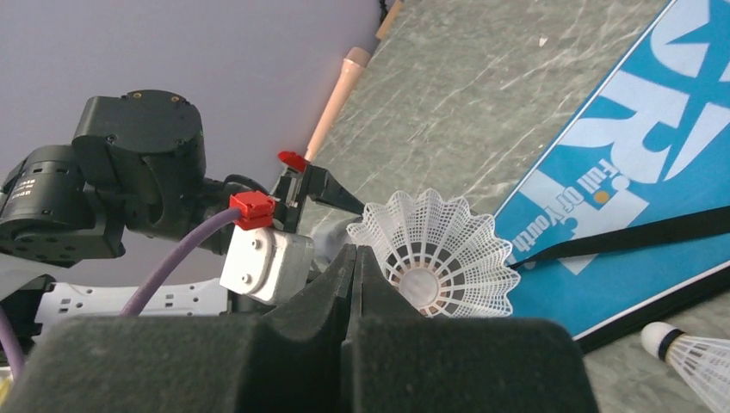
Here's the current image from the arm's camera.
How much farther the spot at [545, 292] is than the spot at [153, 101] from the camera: 10.1 centimetres.
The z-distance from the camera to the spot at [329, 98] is 74.0 centimetres.
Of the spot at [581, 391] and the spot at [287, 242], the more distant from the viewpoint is the spot at [287, 242].
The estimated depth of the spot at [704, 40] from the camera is 31.0 centimetres.
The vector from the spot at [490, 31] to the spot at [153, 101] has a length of 43.4 centimetres.
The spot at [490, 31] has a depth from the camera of 50.2 centimetres.
